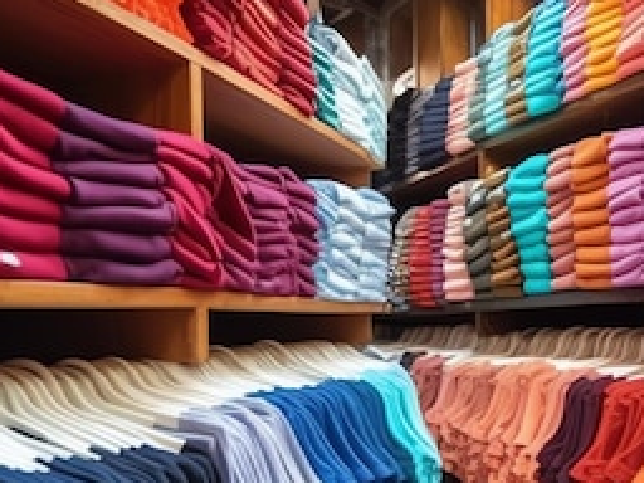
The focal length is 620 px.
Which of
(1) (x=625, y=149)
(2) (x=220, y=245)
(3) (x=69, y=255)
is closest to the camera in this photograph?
(3) (x=69, y=255)

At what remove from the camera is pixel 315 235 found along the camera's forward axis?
1.73 meters

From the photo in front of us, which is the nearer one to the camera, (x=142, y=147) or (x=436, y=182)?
(x=142, y=147)

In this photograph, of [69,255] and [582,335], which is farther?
[582,335]

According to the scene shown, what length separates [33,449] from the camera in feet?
2.64

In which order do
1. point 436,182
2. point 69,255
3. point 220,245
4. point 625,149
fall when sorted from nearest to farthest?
1. point 69,255
2. point 220,245
3. point 625,149
4. point 436,182

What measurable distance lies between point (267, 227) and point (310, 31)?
0.68 m

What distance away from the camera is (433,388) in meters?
1.94

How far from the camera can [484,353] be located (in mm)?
2089

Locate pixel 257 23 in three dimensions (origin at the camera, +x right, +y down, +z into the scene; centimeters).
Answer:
(-12, -49, 158)

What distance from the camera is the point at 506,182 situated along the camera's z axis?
6.65 ft

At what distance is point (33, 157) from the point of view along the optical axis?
38.6 inches

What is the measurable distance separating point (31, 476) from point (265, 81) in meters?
1.11

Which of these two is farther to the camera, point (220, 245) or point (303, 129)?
point (303, 129)

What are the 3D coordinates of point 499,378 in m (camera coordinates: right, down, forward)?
(0.48, 0.37, 1.57)

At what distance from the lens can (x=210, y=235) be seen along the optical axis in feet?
4.06

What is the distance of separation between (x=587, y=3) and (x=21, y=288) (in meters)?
1.65

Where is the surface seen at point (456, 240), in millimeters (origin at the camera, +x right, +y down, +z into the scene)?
(536, -2, 2374)

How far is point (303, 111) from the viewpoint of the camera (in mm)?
1744

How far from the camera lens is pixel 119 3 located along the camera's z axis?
1182 mm

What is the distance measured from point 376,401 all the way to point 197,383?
0.37 meters

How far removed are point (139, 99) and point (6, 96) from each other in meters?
0.44

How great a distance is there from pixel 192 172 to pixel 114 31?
0.82 ft
